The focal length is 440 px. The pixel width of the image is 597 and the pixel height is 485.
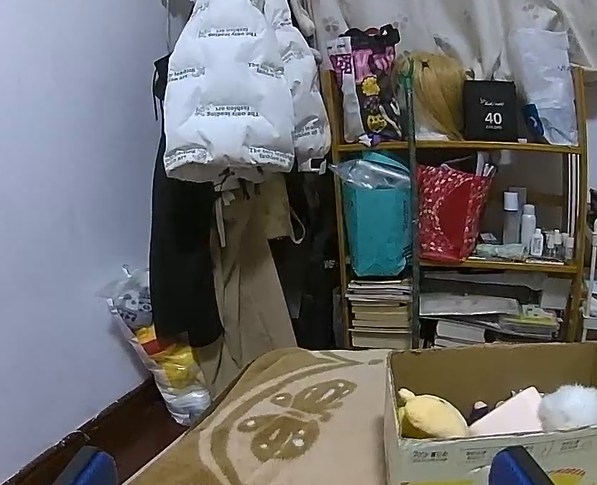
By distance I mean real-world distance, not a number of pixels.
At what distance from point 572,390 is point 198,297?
3.179 feet

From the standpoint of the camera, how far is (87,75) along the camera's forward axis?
44.11 inches

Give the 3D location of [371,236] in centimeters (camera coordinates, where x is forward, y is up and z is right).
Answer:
(115.7, 1.7, 19.1)

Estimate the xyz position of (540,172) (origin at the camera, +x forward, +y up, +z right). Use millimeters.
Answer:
(1236, 249, 749)

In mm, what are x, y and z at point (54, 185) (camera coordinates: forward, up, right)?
(1046, 176, -640)

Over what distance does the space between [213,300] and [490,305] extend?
76.9 centimetres

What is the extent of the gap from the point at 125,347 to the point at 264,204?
59.7cm

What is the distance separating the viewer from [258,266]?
1.21m

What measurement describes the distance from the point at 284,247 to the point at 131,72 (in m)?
0.74

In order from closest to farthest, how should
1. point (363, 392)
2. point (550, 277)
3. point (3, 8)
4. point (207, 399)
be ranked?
point (363, 392) < point (3, 8) < point (550, 277) < point (207, 399)

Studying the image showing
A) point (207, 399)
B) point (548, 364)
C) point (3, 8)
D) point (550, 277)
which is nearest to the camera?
point (548, 364)

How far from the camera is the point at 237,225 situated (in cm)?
116.3

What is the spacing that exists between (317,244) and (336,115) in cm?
39.9

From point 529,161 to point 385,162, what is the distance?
506 mm

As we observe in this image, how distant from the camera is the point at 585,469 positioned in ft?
0.87

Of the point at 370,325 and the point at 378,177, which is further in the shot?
the point at 370,325

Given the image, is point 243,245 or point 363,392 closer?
point 363,392

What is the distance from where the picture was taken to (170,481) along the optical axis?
41.1 centimetres

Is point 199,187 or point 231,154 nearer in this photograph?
point 231,154

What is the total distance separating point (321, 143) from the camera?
1125mm

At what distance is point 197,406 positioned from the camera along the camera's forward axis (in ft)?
3.98

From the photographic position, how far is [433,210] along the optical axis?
3.708 feet

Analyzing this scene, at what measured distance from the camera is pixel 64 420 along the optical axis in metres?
1.03
